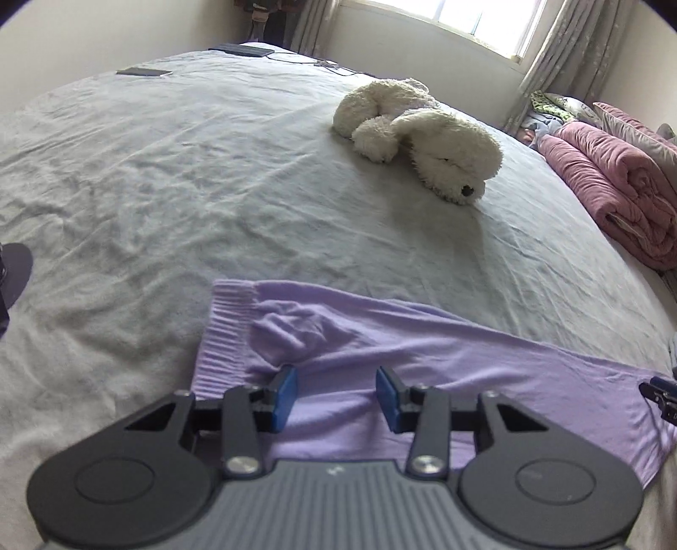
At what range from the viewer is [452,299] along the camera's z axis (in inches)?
9.74

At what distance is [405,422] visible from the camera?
10.0 cm

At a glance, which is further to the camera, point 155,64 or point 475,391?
point 155,64

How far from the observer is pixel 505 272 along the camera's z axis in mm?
305

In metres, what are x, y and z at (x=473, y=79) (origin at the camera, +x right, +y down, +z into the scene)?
(1.008, -1.588, 1.728)

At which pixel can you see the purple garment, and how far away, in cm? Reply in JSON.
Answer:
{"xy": [381, 351], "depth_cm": 17.8}

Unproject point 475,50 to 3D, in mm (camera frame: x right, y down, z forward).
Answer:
(1021, -1790, 1584)

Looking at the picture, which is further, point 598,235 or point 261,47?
point 261,47

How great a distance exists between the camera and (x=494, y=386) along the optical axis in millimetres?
191

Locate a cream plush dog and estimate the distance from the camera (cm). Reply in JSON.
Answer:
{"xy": [419, 139], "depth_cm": 36.8}

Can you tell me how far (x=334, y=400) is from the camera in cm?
15.1

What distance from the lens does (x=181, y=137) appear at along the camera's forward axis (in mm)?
322

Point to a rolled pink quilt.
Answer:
[613, 191]

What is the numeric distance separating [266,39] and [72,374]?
2573 millimetres

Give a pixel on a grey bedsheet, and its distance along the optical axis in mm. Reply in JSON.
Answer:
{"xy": [212, 177], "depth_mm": 272}

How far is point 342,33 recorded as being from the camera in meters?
1.739

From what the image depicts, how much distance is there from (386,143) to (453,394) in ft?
1.081

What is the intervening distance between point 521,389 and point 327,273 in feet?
0.555

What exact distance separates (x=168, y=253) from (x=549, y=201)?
0.776m

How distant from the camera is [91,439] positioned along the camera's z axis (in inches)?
2.20

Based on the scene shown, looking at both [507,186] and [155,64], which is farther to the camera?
[155,64]
